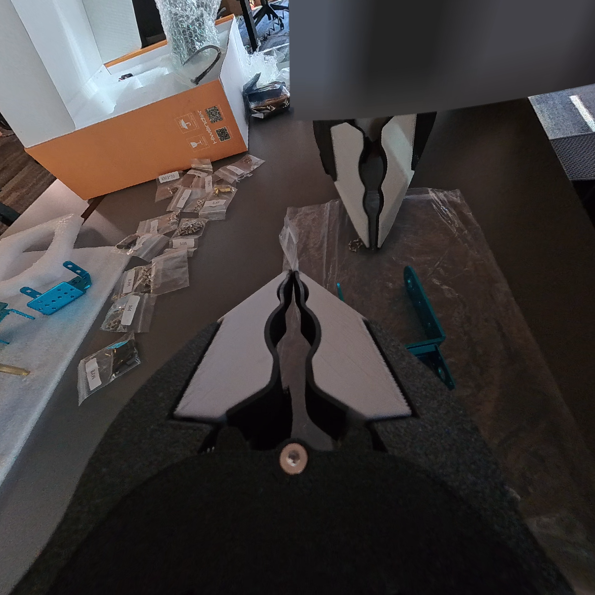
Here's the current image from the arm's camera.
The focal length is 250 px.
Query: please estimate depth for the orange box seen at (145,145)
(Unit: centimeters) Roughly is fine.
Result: 34 centimeters
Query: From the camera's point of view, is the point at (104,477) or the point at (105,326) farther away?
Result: the point at (105,326)
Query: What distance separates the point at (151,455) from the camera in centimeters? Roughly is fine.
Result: 6 centimeters
